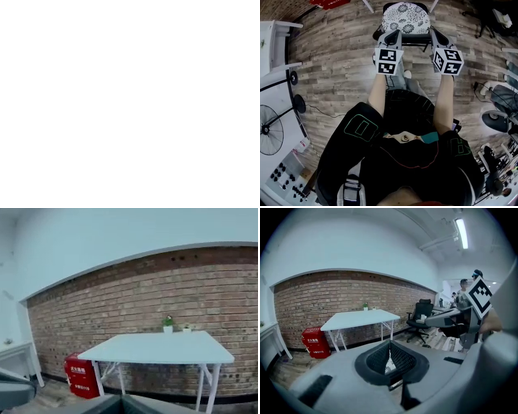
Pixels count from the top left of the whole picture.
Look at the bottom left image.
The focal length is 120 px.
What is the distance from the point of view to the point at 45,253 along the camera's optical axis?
4.596ft

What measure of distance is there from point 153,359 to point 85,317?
1.051m

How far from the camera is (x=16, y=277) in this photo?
172.0 centimetres

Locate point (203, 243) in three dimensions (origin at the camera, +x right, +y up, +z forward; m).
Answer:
(0.563, 0.526, 0.851)

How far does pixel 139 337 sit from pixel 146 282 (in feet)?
1.648

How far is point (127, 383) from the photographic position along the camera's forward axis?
1236mm

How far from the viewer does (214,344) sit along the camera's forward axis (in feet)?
2.039

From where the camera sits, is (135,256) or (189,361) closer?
(189,361)

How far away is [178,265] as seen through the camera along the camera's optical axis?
1.038 meters

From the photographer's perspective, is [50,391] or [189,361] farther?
[50,391]

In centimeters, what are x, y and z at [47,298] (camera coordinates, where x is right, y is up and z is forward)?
(-116.7, 20.8, 161.5)

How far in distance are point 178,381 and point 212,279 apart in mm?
964

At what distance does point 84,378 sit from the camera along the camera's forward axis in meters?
1.191

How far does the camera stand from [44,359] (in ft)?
5.713

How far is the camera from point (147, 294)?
1.136 meters

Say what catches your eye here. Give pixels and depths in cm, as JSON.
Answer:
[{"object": "desk", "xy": [158, 347], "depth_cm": 69.4}]

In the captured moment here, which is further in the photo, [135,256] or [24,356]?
[24,356]

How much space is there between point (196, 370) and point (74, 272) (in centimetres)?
154.0
